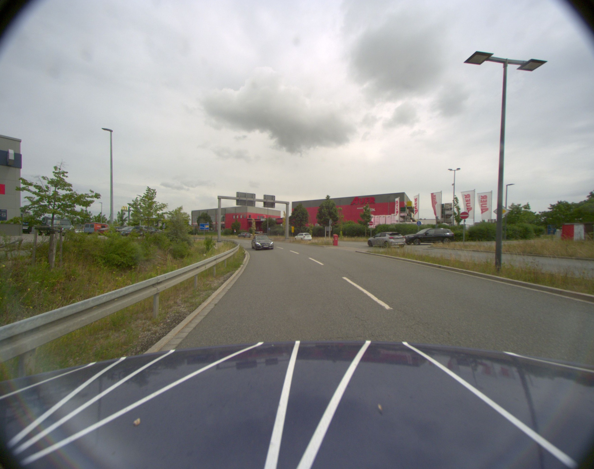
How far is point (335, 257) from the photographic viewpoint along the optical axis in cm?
1332

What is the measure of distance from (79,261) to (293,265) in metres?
11.2

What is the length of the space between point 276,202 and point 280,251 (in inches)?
641

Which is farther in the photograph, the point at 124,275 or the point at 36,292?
the point at 124,275

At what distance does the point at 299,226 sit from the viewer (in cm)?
5836

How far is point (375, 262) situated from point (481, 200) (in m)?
30.9

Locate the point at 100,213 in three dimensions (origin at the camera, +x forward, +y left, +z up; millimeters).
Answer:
(59858, 56602, 6767)

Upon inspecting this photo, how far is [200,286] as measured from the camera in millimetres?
6937

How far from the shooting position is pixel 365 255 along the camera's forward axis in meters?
13.4

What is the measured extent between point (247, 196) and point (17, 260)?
2532 cm

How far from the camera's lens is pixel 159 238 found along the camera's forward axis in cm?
1952

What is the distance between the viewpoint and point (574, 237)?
17.3 metres

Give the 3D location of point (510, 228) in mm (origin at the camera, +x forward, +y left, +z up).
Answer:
(28464, -28950, 1068)

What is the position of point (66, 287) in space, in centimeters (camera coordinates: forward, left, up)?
(849, 943, -207)

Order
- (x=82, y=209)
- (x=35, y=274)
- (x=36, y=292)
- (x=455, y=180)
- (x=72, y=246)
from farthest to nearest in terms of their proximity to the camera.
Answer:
(x=455, y=180)
(x=72, y=246)
(x=82, y=209)
(x=35, y=274)
(x=36, y=292)

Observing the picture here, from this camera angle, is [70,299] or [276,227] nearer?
[70,299]

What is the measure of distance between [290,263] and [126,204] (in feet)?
49.2

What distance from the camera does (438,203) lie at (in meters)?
30.5

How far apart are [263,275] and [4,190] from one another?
20665mm

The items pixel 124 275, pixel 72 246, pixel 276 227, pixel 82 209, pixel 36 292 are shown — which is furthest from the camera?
pixel 276 227

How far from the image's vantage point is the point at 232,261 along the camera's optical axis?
35.1 ft

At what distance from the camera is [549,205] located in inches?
2399

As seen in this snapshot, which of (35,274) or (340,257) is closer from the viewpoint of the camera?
(35,274)
